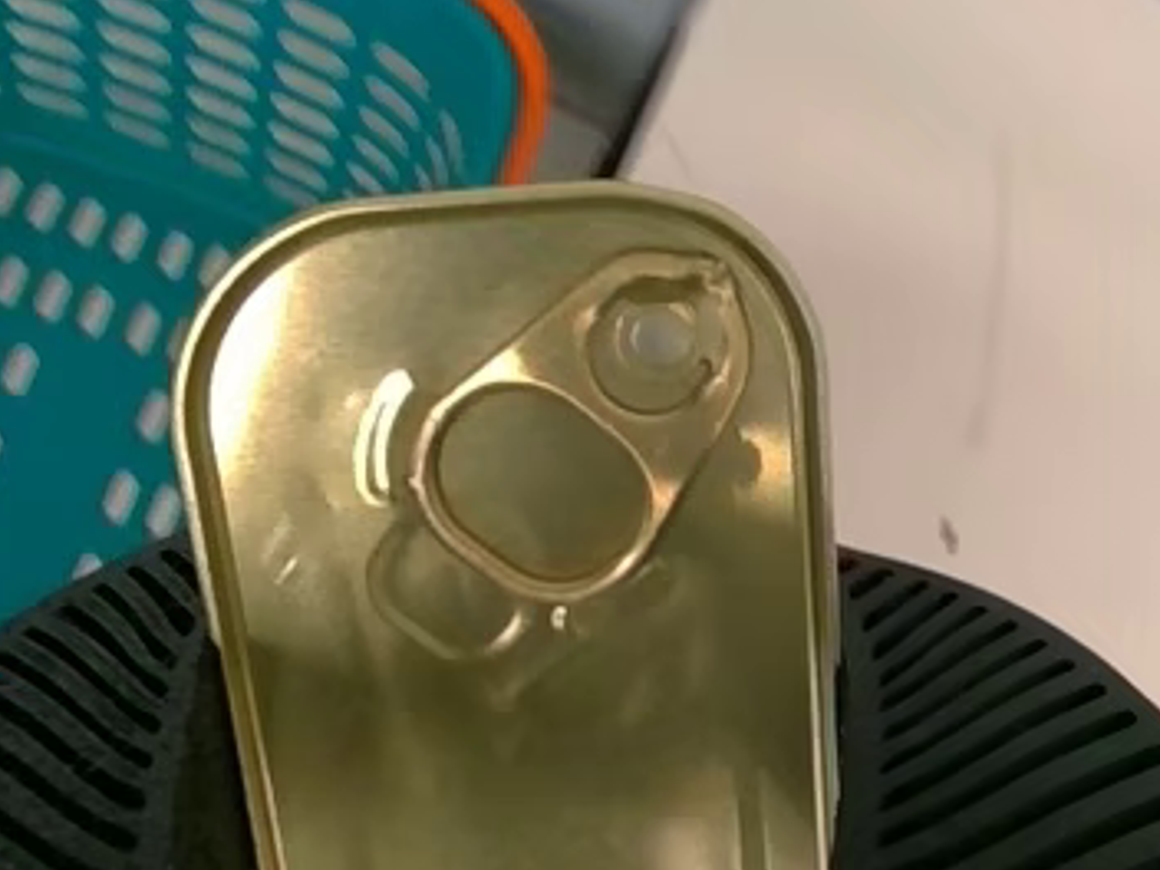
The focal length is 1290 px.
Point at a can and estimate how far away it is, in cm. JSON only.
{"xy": [499, 446], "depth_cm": 10.7}
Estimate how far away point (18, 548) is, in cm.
47.3
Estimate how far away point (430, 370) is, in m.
0.107
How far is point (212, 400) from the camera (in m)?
0.106
